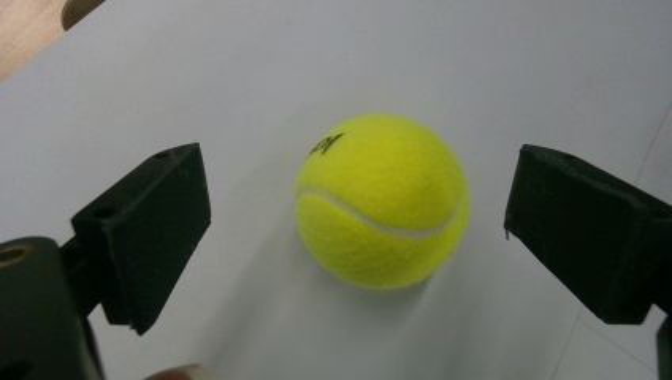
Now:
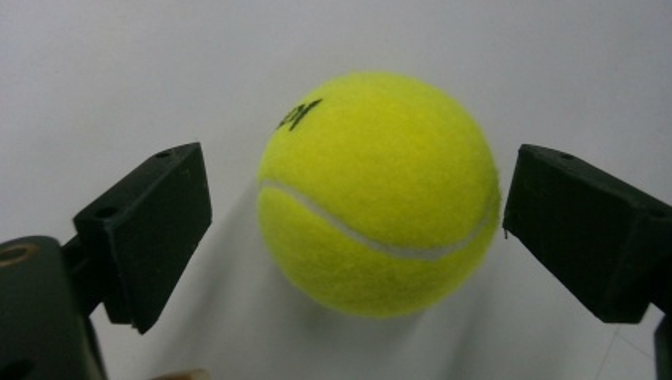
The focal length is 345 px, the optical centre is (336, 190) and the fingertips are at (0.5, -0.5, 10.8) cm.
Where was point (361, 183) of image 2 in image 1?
[371, 186]
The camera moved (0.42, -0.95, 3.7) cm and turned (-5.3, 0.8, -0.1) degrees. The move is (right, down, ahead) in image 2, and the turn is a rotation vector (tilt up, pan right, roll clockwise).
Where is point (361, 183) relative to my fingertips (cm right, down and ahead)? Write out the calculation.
In image 1: (371, 186)
Lens distortion: small
With the camera's turn undone = (371, 186) rotated by (5.3, -0.8, 0.1) degrees = (366, 154)
Parallax in y = 154 − 183 = -29 px
Pixels from centre = 154 − 190 = -36 px
Depth = (focal length × move down − pixels from centre × move ahead) ÷ parallax = (345 × (-0.95) − (-36) × 3.7) ÷ (-29) = (-327.75 − (-133.2)) ÷ (-29) = -194.55 ÷ (-29) = 6.7 cm
Right of the camera = (x − centre x) × depth ÷ focal length = (361 − 336) × 6.7 ÷ 345 = 0.5 cm
Down from the camera = (y − centre y) × depth ÷ focal length = (183 − 190) × 6.7 ÷ 345 = -0.1 cm
From the fingertips = (right, down, depth) − fingertips = (0.5, -0.1, 6.7) − (0.5, -0.5, 10.8) = (0.0, 0.4, -4.1) cm
If I closed now, would that point be between the fingertips? maybe
